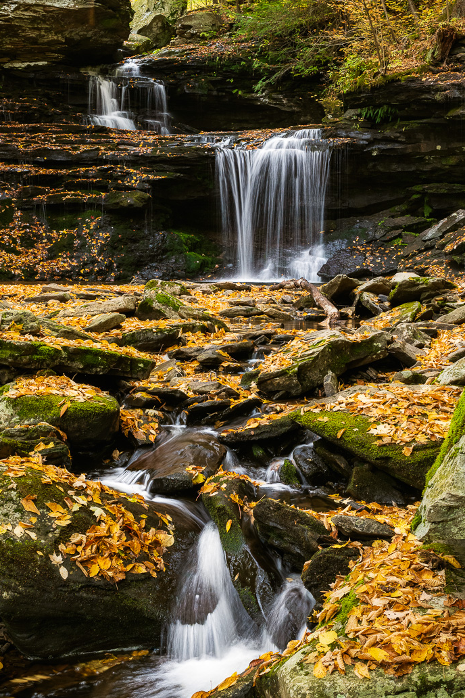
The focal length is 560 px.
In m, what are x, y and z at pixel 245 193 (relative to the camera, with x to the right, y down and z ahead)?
(0.36, -4.27, 15.09)

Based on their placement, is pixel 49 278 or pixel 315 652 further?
pixel 49 278

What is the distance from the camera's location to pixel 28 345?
18.7ft

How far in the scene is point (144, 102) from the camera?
57.7 feet

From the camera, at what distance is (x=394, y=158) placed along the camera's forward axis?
13775mm

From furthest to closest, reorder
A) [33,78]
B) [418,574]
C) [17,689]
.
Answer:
[33,78], [17,689], [418,574]

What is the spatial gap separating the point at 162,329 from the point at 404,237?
26.4ft

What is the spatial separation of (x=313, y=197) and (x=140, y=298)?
273 inches

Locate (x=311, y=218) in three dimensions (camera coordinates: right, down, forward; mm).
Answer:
(2154, -3573, 15084)

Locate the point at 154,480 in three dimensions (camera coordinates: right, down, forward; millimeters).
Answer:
(-677, 1126, 4997)

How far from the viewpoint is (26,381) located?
5.53 metres

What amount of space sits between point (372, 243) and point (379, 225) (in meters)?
0.62

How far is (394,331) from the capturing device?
7.03m

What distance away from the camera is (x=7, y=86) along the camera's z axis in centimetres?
1645

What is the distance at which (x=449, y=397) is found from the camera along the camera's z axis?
15.4 ft

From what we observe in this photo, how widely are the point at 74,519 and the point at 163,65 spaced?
17.1 m

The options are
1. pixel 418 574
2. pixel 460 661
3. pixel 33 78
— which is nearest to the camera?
pixel 460 661

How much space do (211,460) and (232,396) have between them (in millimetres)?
1204

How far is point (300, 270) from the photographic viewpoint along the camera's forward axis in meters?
14.9

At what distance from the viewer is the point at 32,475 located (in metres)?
4.26

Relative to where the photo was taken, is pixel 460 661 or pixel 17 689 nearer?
pixel 460 661

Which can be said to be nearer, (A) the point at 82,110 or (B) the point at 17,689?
(B) the point at 17,689

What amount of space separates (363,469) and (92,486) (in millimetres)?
2100
